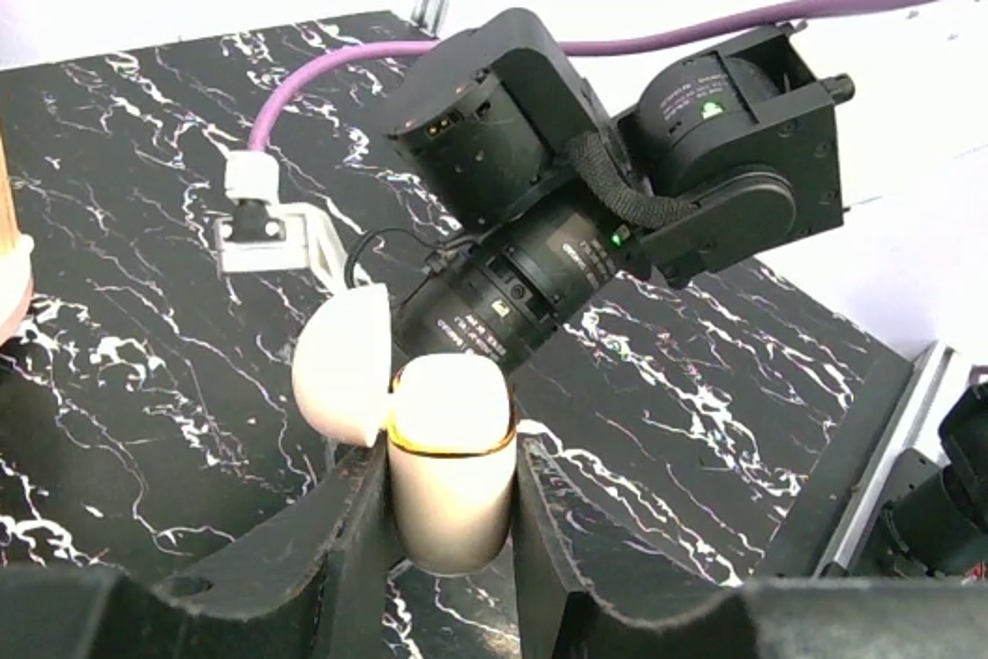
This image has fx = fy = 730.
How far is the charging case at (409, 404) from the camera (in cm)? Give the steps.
Actual size ≈ 5.2 cm
Edge pixels: (330, 298), (506, 533)
Size in the image = √((506 - 330)² + (533 - 298)²) = 294 px
Depth = focal length × actual size / size in the image = 730 × 5.2 / 294 = 12.9 cm
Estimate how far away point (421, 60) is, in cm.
28.5
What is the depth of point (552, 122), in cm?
26.4
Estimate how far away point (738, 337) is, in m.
0.657
